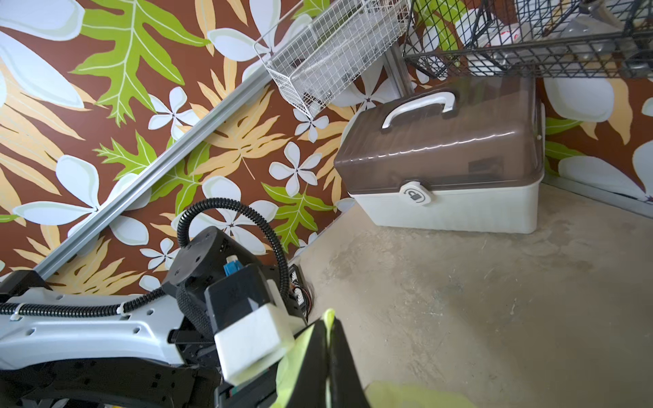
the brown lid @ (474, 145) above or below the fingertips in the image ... above
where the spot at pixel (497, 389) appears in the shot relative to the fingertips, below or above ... below
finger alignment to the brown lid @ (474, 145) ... right: 0.20m; up: 0.02m
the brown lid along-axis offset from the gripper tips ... 0.24m
